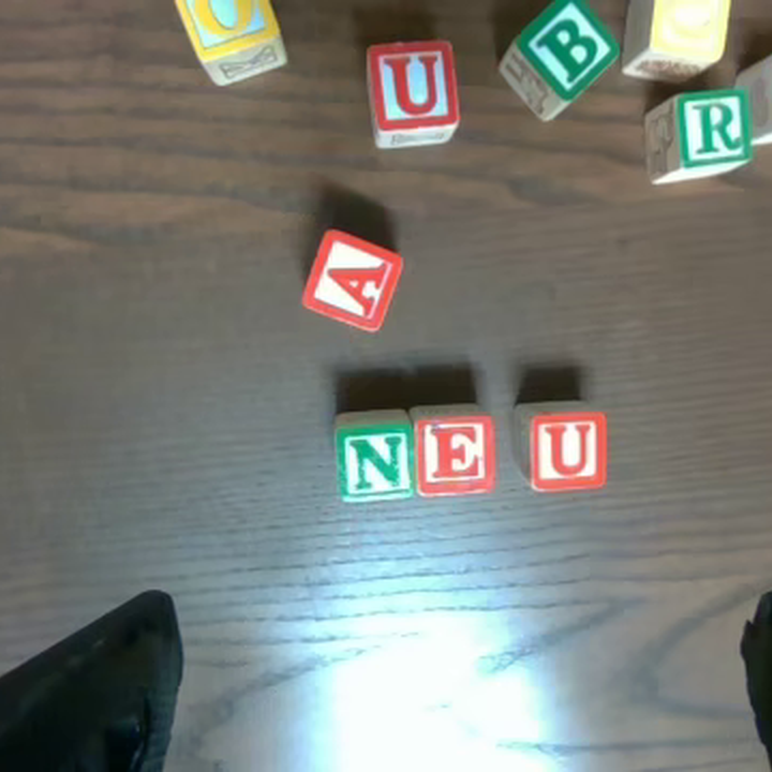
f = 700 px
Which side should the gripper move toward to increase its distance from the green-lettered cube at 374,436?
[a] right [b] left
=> [a] right
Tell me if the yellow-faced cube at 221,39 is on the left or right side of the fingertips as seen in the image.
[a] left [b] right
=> [a] left
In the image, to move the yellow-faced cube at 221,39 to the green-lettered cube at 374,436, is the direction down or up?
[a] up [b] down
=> [b] down
